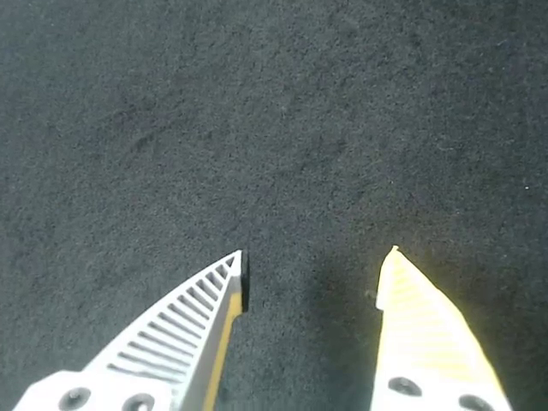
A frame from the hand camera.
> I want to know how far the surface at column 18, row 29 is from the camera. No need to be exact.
about 22 cm
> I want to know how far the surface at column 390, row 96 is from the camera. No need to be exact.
about 16 cm
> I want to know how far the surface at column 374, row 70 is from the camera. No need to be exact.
about 16 cm
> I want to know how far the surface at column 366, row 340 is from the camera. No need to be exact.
about 14 cm
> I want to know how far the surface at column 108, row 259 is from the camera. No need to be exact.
about 17 cm
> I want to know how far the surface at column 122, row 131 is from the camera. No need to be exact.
about 19 cm
